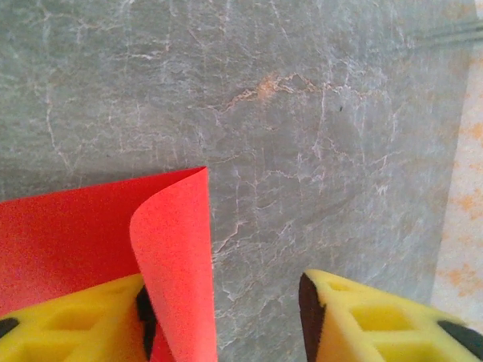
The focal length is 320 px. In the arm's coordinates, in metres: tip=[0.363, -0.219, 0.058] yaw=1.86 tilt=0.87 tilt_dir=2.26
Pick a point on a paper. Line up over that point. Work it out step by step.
Paper: pixel (175, 258)
Going straight down, the gripper lands at: (168, 260)
Error right in the image ≈ 0.005 m
Error up in the image ≈ -0.001 m
Image right, in the arm's axes = (cos(yaw), sin(yaw)) = (cos(1.86), sin(1.86)) = (-0.285, 0.958)
Image up, in the arm's axes = (-sin(yaw), cos(yaw)) = (-0.958, -0.285)
Move = error right × image right + error up × image up = 0.005 × (-0.285, 0.958) + (-0.001) × (-0.958, -0.285) = (0.000, 0.005) m
Goal = tip + move = (0.363, -0.219) + (0.000, 0.005) = (0.363, -0.214) m
Length of the move = √(0.000² + 0.005²) = 0.005 m
Already lined up (within 0.02 m)? 0.005 < 0.02, so yes
